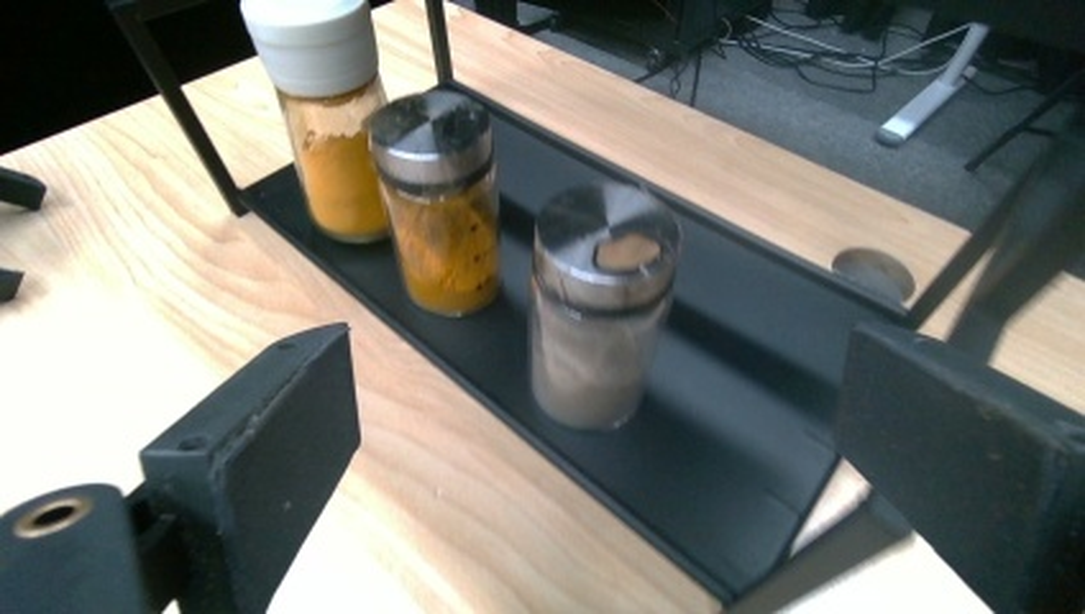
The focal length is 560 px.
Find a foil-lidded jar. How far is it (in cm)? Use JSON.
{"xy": [431, 141], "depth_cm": 24.9}
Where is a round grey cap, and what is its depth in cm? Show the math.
Location: (607, 234)
Edge pixels: (536, 245), (679, 245)
Size in the image = 679 - 536 = 143 px
Real size: about 5.4 cm
Depth = focal length * real size / size in the image = 560 * 5.4 / 143 = 21.1 cm
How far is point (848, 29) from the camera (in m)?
2.082
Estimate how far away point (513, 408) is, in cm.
28.6
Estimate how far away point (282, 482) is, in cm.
7.0
